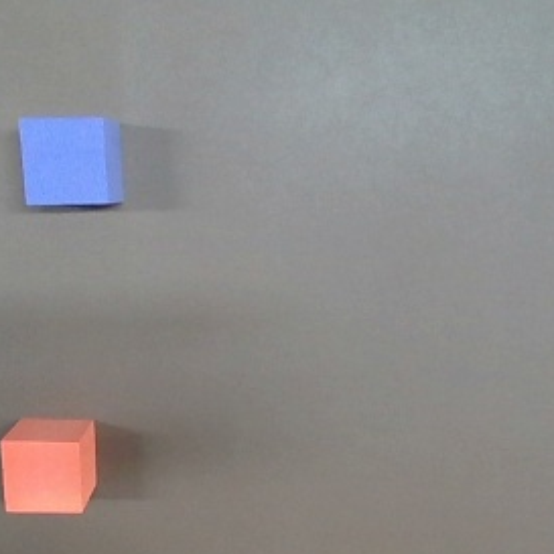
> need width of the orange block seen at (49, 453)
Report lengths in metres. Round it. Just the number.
0.07
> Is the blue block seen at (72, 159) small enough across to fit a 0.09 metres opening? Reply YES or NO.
YES
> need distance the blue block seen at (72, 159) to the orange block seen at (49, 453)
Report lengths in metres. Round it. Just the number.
0.22
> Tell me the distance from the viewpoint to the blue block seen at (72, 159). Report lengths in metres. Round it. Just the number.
0.56
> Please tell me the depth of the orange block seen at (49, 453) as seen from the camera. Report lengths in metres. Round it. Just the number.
0.62
